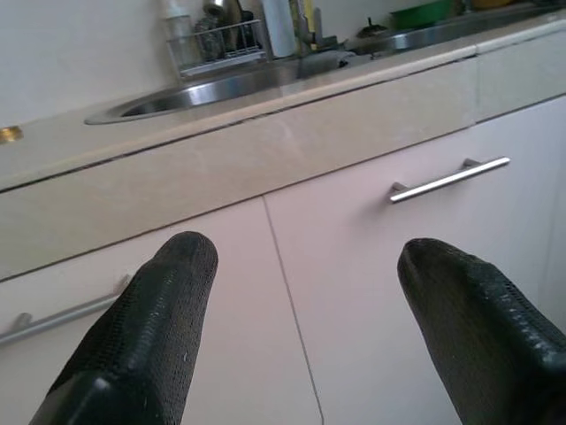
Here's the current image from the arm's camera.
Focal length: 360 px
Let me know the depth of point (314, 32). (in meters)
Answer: 0.750 m, roughly.
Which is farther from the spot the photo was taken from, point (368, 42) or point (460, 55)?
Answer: Point (368, 42) is the more distant one.
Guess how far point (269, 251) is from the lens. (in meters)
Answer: Estimated at 0.392 m.
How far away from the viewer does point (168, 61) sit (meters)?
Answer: Approximately 0.826 m.
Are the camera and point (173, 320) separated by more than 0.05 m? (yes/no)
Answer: yes
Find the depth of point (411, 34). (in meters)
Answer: Around 0.826 m.
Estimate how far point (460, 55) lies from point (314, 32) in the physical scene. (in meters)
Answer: Roughly 0.460 m.
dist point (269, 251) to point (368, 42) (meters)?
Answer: Straight line: 0.651 m.
